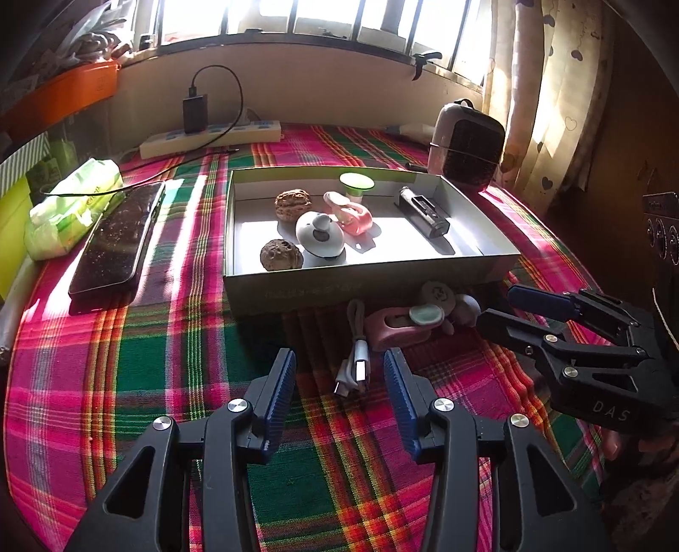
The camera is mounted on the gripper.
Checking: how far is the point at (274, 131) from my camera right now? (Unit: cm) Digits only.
37.3
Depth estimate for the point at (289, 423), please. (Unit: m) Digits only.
0.119
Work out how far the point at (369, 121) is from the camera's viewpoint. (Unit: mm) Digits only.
534
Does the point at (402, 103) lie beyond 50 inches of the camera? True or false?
False.
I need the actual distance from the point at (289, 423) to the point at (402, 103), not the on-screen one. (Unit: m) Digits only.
0.677
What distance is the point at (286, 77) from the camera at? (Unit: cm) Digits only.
40.5
